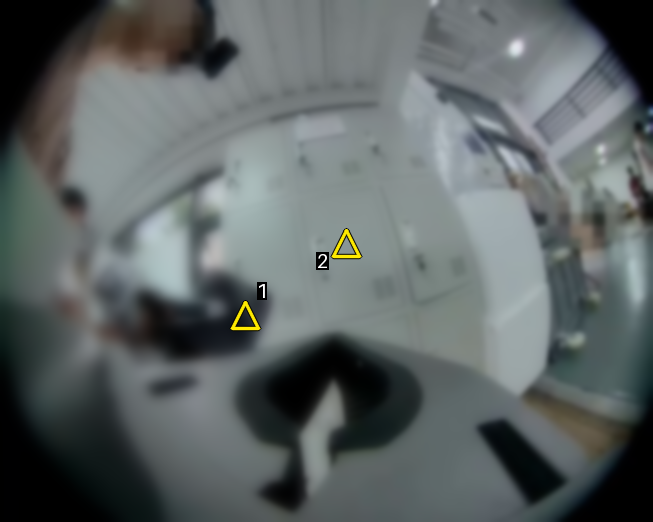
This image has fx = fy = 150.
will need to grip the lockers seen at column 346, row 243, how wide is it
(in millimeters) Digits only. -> 255
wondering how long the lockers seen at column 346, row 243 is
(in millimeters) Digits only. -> 415
